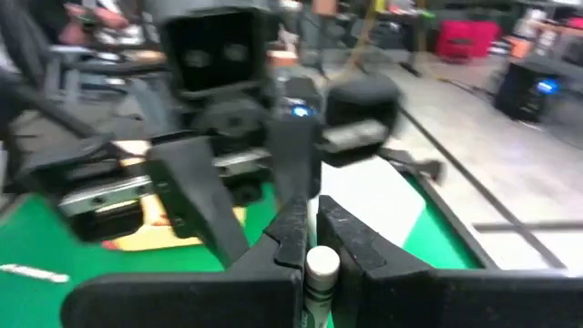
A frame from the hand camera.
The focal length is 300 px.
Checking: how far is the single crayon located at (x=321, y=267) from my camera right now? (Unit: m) ~0.07 m
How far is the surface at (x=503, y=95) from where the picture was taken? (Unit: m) ~3.04 m
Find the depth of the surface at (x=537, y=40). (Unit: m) ~3.05 m
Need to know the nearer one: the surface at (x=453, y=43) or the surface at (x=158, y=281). the surface at (x=158, y=281)
